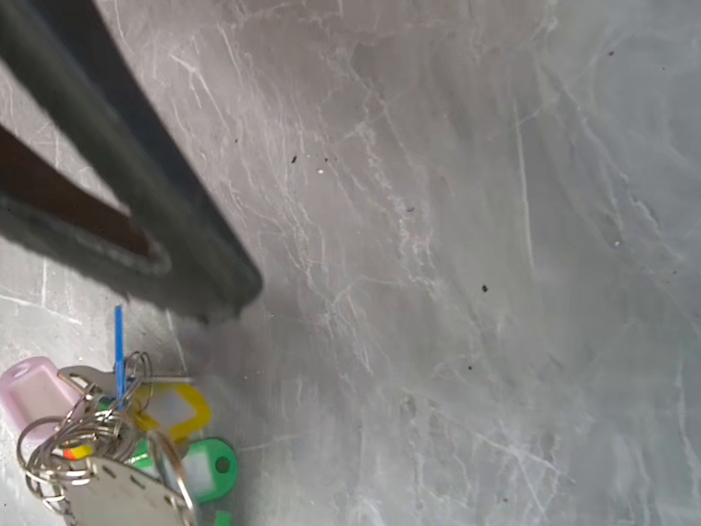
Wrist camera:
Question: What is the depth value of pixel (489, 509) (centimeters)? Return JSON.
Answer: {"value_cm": 22}

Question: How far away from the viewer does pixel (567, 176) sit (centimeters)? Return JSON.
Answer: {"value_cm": 23}

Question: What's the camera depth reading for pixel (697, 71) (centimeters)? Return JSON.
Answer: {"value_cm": 24}

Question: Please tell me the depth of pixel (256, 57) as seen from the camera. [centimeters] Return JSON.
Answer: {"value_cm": 23}

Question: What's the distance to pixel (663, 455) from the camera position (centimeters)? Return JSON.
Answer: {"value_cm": 23}

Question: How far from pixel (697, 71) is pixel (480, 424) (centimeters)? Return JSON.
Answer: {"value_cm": 15}

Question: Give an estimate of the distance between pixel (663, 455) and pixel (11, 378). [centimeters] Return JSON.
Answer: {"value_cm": 26}

